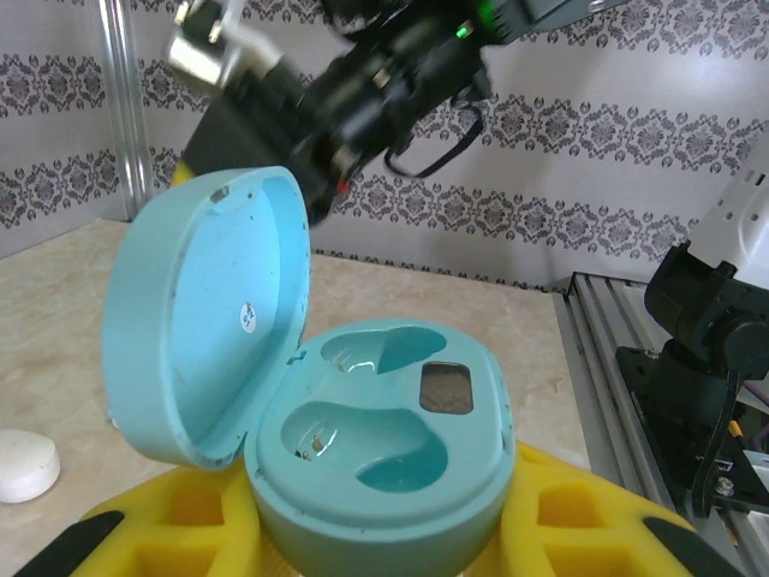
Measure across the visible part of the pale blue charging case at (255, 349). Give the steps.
Real span ≈ 6.0 cm
Edge pixels: (127, 235), (480, 549)
Apparent span = √((480 - 127)² + (549 - 235)²) = 472 px
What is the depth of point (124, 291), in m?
0.052
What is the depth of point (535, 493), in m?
0.066
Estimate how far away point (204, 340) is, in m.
0.072
